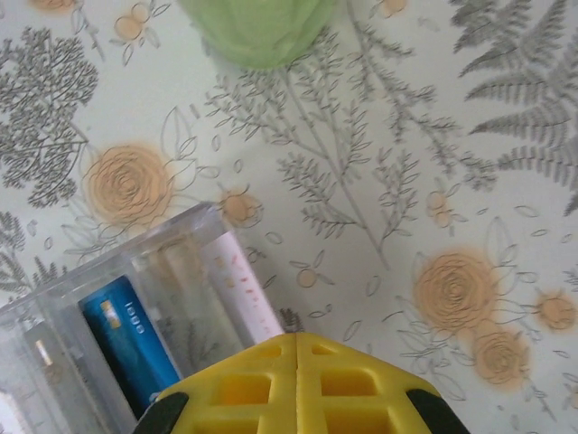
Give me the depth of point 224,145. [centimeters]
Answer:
17.4
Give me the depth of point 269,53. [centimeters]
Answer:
15.1
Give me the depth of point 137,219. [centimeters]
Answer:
17.1
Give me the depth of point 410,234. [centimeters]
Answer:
18.0
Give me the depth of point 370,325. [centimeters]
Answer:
17.7
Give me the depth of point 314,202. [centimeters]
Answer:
17.7
